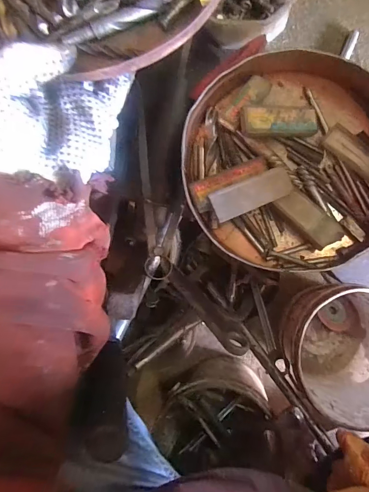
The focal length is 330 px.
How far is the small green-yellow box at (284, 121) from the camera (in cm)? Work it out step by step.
Edges: (240, 121), (317, 122)
True span ≈ 7.4 cm
Span in the image = √((317 - 240)² + (122 - 121)²) = 77 px
Distance from the camera = focal length · true span / span in the image = 330 · 7.4 / 77 = 31.7 cm
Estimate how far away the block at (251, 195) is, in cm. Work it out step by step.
Edges: (212, 210), (291, 178)
True span ≈ 7.5 cm
Span in the image = √((291 - 212)² + (210 - 178)²) = 85 px
Distance from the camera = focal length · true span / span in the image = 330 · 7.5 / 85 = 29.1 cm
